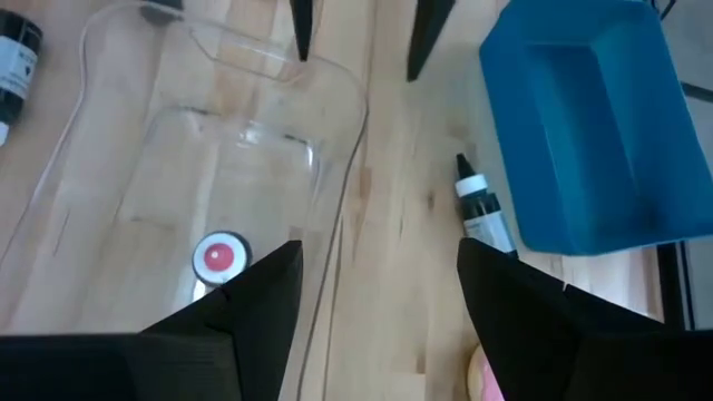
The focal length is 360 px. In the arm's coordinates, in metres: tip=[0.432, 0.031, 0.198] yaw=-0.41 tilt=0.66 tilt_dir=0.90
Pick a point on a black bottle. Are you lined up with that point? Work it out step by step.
Black bottle: at (20, 33)
Where the gripper would land if lowered vertically: (319, 283)
Error right in the image ≈ -0.229 m
Error up in the image ≈ 0.172 m
Image right, in the arm's axes = (cos(yaw), sin(yaw)) = (cos(-0.41), sin(-0.41)) = (0.917, -0.399)
Image up, in the arm's axes = (-sin(yaw), cos(yaw)) = (0.399, 0.917)
Move = error right × image right + error up × image up = -0.229 × (0.917, -0.399) + 0.172 × (0.399, 0.917) = (-0.141, 0.249) m
Target = tip + move = (0.432, 0.031) + (-0.141, 0.249) = (0.291, 0.280) m
Length of the move = √((-0.141)² + 0.249²) = 0.286 m
Lined up (within 0.02 m)? 0.286 ≥ 0.02, so no
